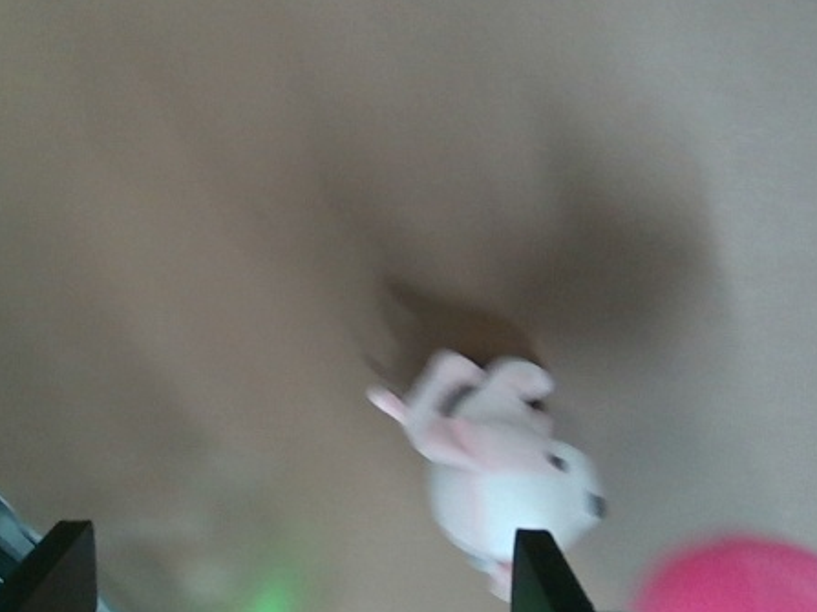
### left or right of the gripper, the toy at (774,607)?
Right.

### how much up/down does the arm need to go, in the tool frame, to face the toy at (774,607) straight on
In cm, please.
Down by 5.6 cm.

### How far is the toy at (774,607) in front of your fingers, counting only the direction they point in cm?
Around 8.7 cm.

